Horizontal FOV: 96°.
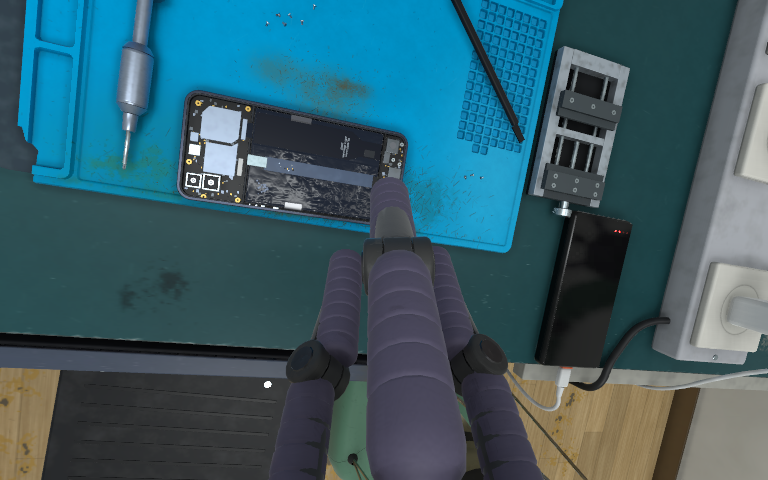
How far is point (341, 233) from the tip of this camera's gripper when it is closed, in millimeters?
151

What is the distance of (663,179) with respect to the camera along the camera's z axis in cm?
34.6

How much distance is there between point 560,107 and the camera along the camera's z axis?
0.291 m

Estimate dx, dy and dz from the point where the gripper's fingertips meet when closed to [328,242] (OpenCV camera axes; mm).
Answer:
(-46, -5, 144)

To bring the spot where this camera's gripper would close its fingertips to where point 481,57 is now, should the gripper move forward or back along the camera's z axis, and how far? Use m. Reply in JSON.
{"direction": "forward", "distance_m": 0.145}

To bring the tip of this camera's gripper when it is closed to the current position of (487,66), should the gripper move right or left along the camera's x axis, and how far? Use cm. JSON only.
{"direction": "right", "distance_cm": 8.0}

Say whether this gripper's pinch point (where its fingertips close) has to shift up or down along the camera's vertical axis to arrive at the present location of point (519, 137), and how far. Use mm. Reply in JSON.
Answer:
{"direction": "up", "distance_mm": 93}

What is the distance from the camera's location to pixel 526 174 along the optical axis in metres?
0.309

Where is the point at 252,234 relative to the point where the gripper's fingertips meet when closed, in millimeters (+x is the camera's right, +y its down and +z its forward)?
(-101, -11, 130)

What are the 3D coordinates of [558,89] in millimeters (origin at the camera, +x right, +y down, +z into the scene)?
(146, -126, 292)

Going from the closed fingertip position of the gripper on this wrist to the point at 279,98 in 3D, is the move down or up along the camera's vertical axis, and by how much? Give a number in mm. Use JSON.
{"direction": "up", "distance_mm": 108}

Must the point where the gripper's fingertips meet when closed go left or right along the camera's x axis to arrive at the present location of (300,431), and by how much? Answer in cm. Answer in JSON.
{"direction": "left", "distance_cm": 2.4}

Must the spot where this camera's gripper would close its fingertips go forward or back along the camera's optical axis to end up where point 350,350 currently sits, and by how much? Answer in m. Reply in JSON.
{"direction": "back", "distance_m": 0.024}

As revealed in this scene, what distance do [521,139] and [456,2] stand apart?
118 millimetres

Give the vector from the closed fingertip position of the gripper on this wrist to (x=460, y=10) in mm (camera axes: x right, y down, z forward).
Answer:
(56, -182, 136)

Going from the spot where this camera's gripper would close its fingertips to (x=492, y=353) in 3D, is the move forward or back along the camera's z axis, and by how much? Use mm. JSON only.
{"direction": "back", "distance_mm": 26}

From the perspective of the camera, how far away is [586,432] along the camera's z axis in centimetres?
137.4

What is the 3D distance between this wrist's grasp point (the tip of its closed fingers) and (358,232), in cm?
15.1
